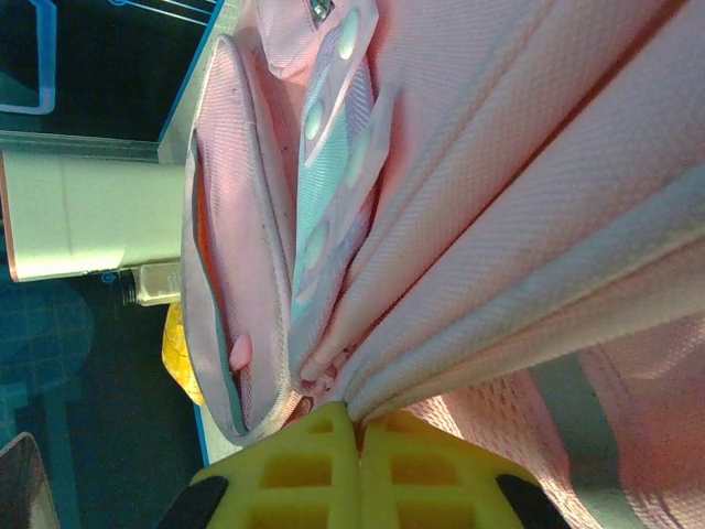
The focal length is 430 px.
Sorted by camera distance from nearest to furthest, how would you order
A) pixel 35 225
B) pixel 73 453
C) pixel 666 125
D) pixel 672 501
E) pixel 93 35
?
1. pixel 666 125
2. pixel 672 501
3. pixel 35 225
4. pixel 93 35
5. pixel 73 453

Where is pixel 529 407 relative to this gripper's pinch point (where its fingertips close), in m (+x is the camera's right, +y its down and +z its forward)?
(0.039, -0.003, 0.005)

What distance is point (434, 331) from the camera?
0.070 m

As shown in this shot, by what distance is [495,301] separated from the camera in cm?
6.1

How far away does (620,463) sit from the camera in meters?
0.089

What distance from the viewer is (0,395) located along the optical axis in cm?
58.3

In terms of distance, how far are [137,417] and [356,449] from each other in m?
0.712

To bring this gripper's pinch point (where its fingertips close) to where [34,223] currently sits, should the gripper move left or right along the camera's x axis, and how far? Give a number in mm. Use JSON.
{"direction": "left", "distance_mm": 323}

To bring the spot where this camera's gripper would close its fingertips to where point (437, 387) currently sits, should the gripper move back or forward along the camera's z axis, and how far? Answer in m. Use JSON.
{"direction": "back", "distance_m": 0.023}

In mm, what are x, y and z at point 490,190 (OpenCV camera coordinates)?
(22, -13, 70)

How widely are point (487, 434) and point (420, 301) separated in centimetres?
5.2

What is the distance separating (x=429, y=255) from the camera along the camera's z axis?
79mm

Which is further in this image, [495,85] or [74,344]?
[74,344]

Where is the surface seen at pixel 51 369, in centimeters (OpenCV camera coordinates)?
(-44.0, 14.7, 62.0)

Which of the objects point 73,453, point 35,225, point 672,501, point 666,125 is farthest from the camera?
point 73,453

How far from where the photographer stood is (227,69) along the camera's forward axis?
0.692 ft

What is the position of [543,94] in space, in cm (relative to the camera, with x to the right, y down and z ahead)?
(2.7, -2.5, 6.1)

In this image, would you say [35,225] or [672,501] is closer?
[672,501]

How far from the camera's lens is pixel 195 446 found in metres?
0.702

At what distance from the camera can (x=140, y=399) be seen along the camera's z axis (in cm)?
67.4

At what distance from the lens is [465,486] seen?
61 mm

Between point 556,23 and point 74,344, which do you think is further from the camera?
point 74,344

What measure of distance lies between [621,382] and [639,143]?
0.196 ft

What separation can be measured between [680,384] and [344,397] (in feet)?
0.212

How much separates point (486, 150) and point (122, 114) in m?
0.728

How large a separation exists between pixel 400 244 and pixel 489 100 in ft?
0.095

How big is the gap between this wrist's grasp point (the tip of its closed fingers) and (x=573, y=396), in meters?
0.047
